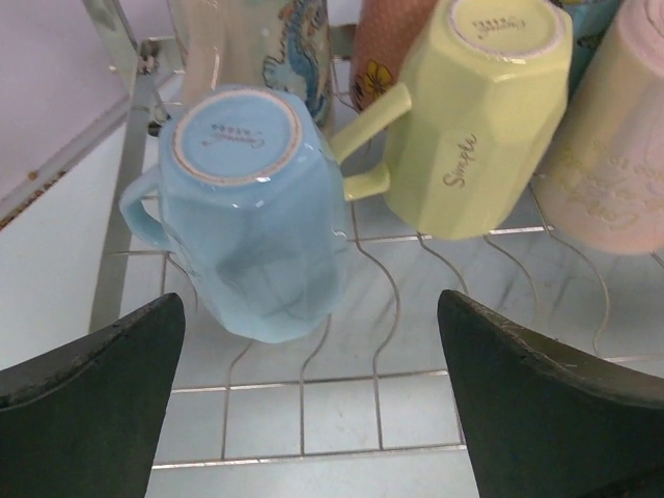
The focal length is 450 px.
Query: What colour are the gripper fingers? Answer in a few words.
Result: Black or dark grey
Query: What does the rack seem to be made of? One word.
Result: Metal
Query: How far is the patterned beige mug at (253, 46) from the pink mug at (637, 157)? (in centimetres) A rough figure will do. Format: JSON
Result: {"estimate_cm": 18}
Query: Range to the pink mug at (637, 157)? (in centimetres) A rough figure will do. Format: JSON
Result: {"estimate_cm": 21}
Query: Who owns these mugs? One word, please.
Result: Unknown
